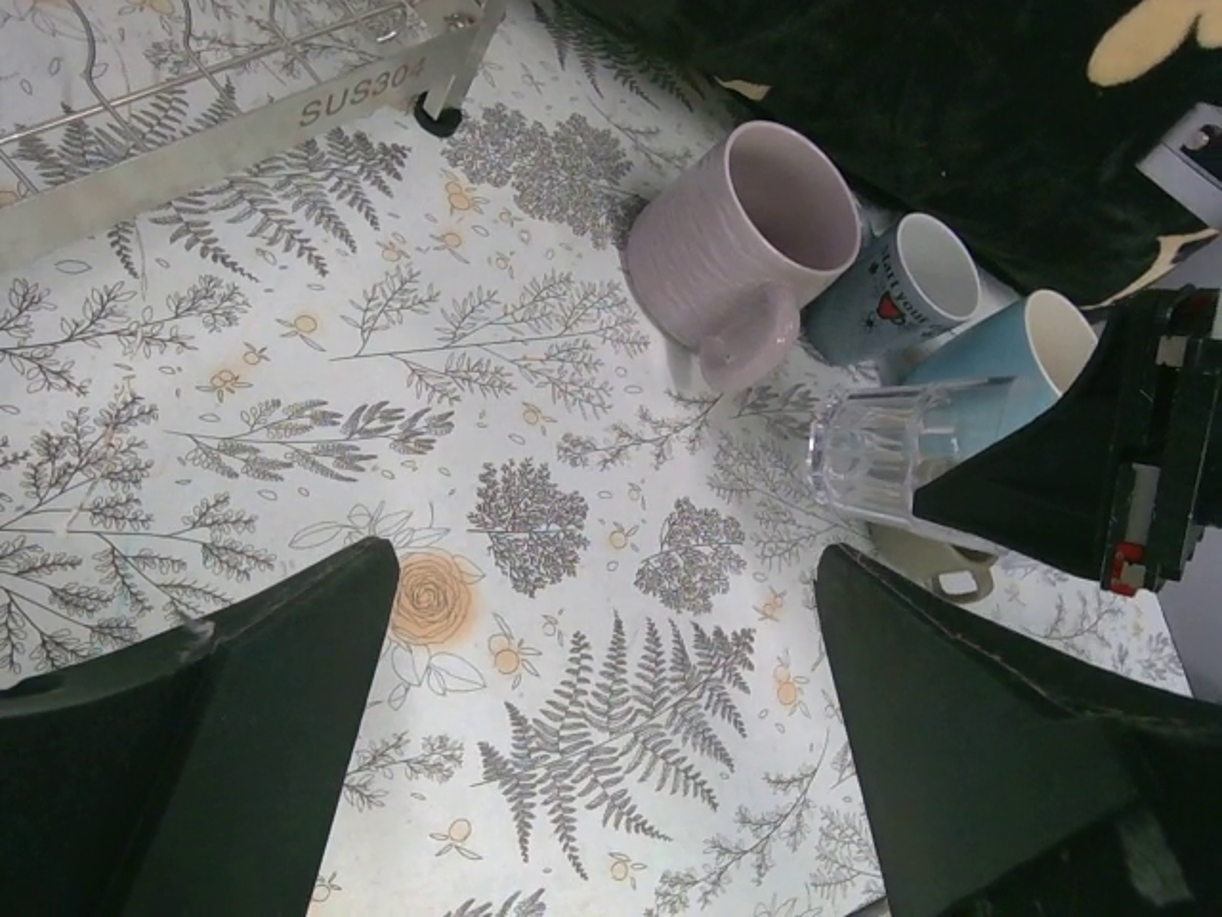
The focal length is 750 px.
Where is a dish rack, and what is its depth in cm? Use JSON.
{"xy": [138, 170], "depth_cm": 26.6}
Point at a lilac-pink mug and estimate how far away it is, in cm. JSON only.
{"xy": [753, 234], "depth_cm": 34.8}
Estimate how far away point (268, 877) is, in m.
0.100
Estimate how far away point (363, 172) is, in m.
0.351
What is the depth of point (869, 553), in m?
0.445
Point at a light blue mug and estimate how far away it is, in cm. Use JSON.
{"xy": [1037, 342], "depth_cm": 44.5}
